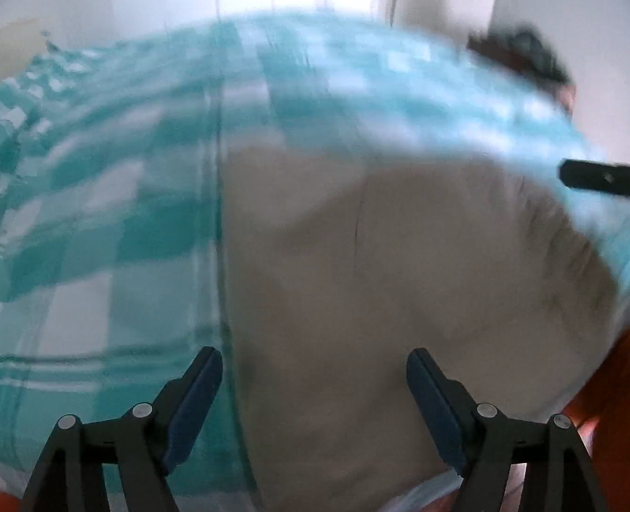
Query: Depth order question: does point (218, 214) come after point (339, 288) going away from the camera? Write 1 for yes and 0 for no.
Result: 1
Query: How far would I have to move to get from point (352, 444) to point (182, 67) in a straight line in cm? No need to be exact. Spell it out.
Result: Seventy-six centimetres.
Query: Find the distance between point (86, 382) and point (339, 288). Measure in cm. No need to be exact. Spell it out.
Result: Eighteen centimetres.
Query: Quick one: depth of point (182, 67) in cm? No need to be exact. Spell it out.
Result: Fifty-two centimetres.
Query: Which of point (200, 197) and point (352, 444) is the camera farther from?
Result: Point (200, 197).
